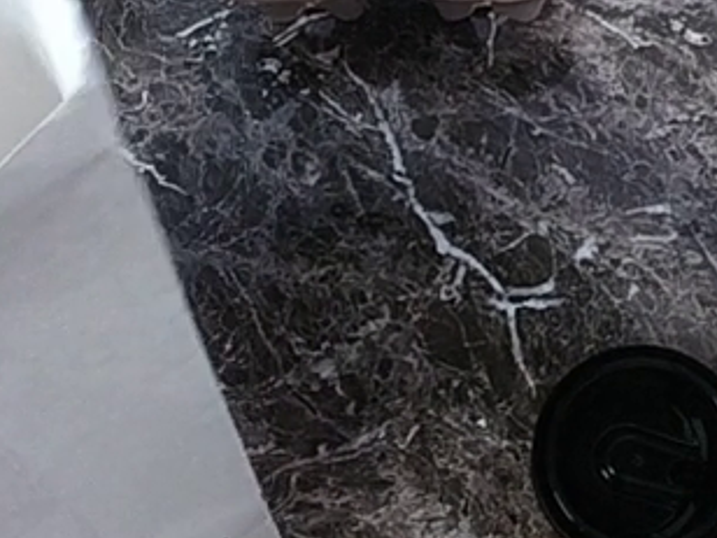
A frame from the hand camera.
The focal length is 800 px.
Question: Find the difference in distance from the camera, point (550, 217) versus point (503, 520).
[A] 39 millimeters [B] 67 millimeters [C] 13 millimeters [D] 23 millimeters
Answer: B

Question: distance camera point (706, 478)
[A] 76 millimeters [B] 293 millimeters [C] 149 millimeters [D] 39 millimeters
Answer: B

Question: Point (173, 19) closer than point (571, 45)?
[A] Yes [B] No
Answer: B

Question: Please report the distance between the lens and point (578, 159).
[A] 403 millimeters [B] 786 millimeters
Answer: A

